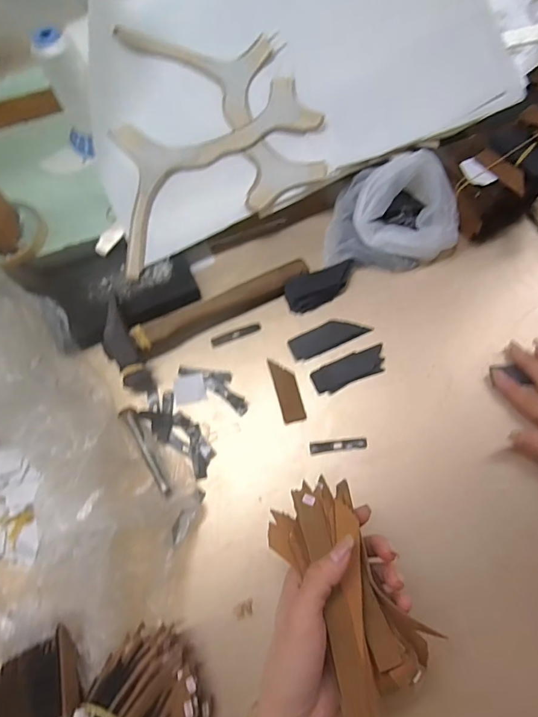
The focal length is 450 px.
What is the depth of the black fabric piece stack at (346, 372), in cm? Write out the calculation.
Opposite edges: (314, 386), (382, 355)
Physical size ≈ 7.5 cm
Size in the image = √((382 - 314)² + (386 - 355)²) = 75 px
Depth = focal length × physical size / size in the image = 450 × 7.5 / 75 = 45.0 cm
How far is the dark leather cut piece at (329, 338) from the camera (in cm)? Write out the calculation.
Opposite edges: (295, 360), (367, 326)
Physical size ≈ 8.2 cm
Size in the image = √((367 - 295)² + (360 - 326)²) = 80 px
Depth = focal length × physical size / size in the image = 450 × 8.2 / 80 = 46.1 cm
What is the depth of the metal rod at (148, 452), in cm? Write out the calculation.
Opposite edges: (124, 408), (171, 495)
Physical size ≈ 9.1 cm
Size in the image = √((171 - 124)² + (495 - 408)²) = 99 px
Depth = focal length × physical size / size in the image = 450 × 9.1 / 99 = 41.4 cm
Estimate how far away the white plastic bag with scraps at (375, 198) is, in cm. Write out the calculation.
Opposite edges: (326, 231), (459, 231)
Physical size ≈ 14.2 cm
Size in the image = 459 - 326 = 133 px
Depth = focal length × physical size / size in the image = 450 × 14.2 / 133 = 48.0 cm
